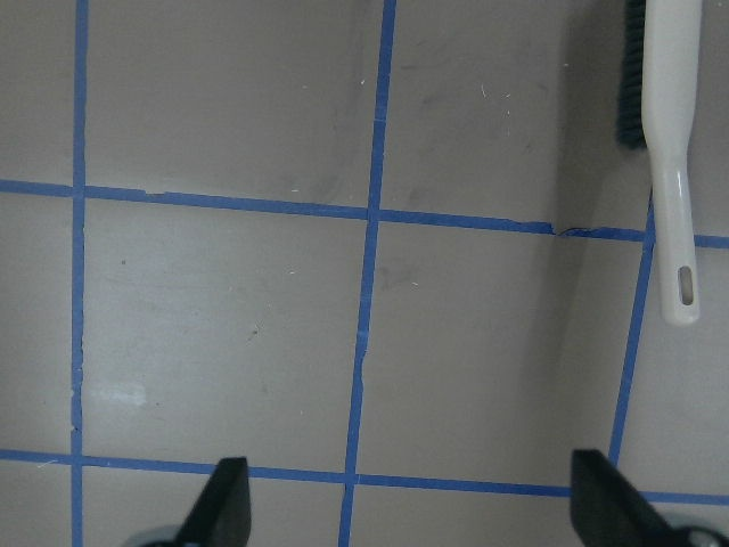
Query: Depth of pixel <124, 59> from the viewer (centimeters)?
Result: 41.8 centimeters.
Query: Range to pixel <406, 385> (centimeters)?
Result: 46.6 centimeters.
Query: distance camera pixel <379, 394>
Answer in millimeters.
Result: 467 millimeters.
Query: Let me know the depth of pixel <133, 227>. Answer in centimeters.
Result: 43.9 centimeters.
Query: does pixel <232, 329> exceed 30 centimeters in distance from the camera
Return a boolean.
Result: True
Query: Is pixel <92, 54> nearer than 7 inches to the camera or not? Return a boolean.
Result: False
